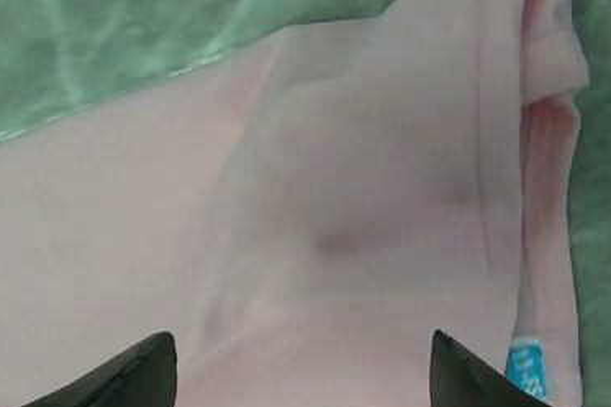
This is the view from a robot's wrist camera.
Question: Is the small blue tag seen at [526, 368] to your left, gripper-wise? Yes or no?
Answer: No

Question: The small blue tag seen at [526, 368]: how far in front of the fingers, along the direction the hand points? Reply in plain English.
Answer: Along the tool axis, the small blue tag seen at [526, 368] sits beyond the tool tip by 2.7 centimetres.

